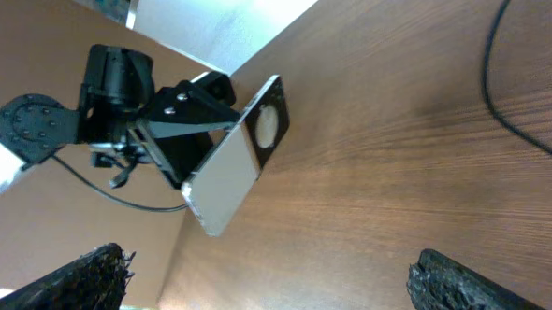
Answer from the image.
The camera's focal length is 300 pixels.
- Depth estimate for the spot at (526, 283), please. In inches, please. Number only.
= 8.5
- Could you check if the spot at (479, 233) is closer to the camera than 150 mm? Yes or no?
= No
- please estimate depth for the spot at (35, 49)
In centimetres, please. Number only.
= 86.8
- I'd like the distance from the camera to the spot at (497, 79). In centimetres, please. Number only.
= 28.3
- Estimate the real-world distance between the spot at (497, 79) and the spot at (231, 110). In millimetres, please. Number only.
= 250
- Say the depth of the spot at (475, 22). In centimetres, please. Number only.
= 32.5
